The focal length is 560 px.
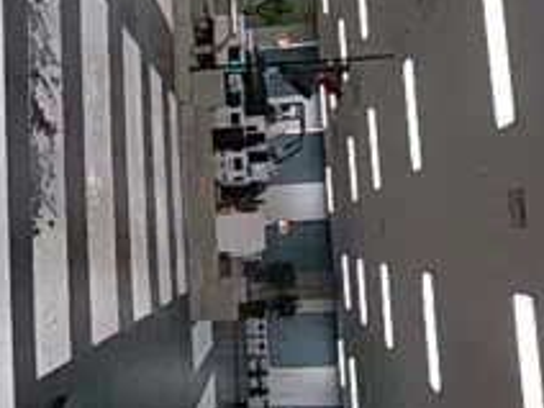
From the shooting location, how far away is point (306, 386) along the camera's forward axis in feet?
46.183

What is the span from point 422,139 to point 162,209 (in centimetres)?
294.0

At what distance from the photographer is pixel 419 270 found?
677.1 cm

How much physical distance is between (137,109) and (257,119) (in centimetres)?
604.1

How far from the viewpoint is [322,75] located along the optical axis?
665.6 centimetres

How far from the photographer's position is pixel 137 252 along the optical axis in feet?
13.661

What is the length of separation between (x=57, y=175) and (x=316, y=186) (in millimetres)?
11490

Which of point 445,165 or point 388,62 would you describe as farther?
point 388,62

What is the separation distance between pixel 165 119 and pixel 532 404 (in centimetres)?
391.6

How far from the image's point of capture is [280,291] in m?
14.102

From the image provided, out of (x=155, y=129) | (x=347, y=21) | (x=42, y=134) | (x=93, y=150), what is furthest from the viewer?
(x=347, y=21)

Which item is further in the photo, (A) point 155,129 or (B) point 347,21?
(B) point 347,21

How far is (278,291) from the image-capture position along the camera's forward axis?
555.76 inches

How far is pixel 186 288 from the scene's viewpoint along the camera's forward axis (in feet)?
20.622

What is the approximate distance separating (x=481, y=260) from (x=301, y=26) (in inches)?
338.39

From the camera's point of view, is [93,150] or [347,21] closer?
[93,150]

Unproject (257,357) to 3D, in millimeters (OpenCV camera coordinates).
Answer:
(-406, 3874, 14201)

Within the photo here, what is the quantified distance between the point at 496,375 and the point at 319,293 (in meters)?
9.422

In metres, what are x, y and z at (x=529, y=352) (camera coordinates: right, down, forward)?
(1.678, 0.988, 4.032)

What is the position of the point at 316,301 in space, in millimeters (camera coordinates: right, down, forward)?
(1030, 2389, 14068)

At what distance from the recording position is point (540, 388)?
12.883 ft

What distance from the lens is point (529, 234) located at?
3963 millimetres

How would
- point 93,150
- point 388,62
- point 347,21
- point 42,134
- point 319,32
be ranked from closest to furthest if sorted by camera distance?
1. point 42,134
2. point 93,150
3. point 388,62
4. point 347,21
5. point 319,32
